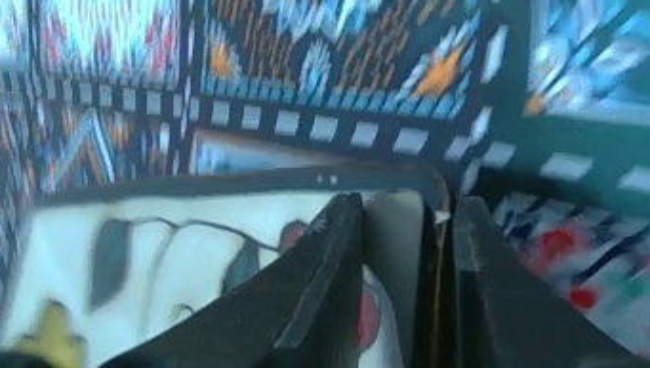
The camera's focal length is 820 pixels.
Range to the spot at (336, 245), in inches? I'd say 4.9 inches.
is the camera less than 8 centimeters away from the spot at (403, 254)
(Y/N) N
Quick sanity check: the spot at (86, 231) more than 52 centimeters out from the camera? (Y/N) N
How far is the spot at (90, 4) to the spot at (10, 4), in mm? I get 95 millimeters.
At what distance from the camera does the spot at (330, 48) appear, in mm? It's 200 millimeters away.
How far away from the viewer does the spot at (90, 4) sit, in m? The spot at (90, 4) sits about 0.318 meters away.
